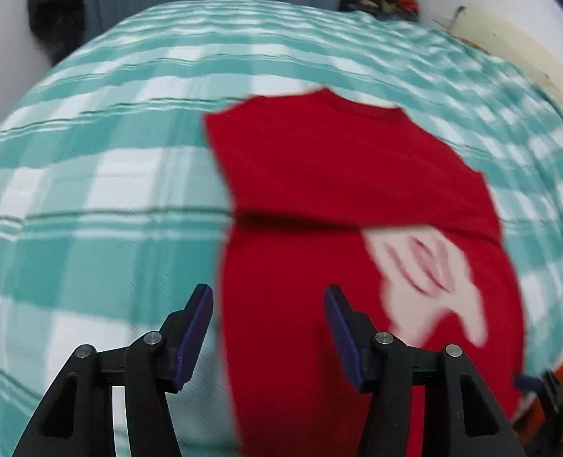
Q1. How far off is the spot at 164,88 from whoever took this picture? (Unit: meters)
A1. 0.283

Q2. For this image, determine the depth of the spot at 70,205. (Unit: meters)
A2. 0.174

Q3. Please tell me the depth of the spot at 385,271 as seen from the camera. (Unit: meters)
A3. 0.180

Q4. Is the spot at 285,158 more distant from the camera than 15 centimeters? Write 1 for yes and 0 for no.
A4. 1

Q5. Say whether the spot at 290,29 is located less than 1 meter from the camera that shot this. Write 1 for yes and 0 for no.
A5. 1

